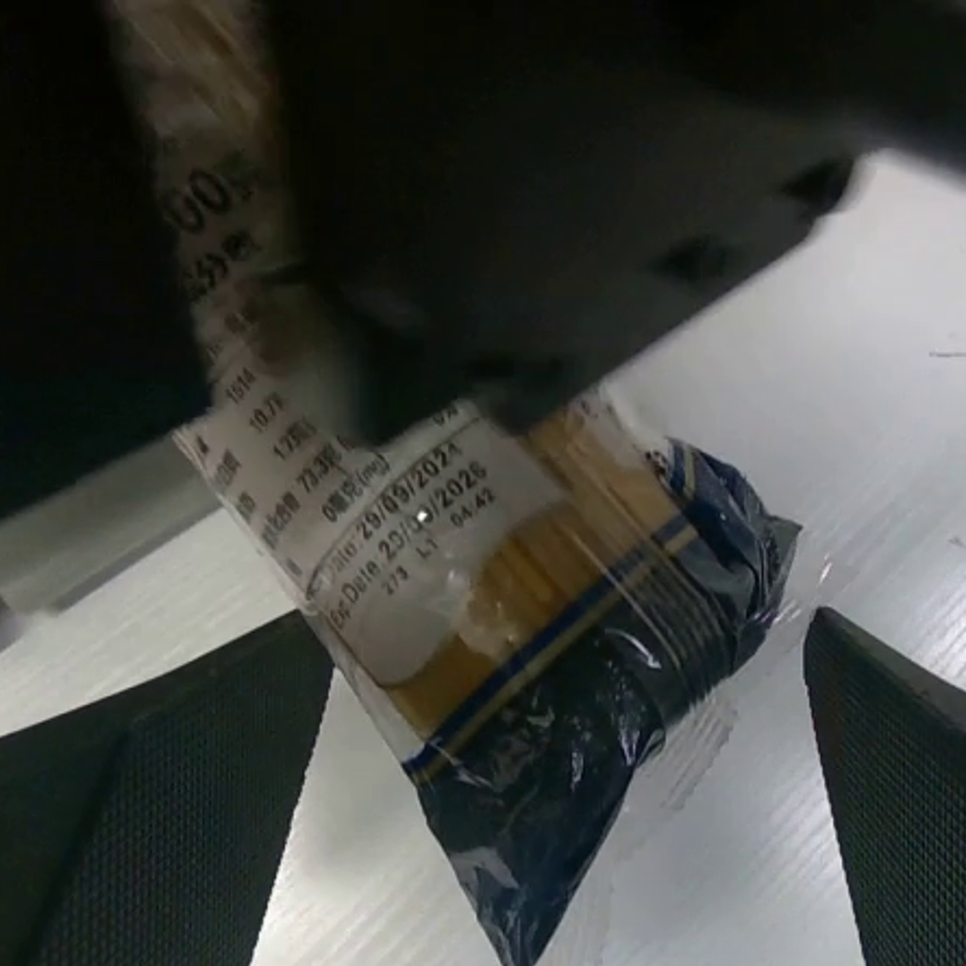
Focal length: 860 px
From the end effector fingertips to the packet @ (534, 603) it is 44 millimeters.
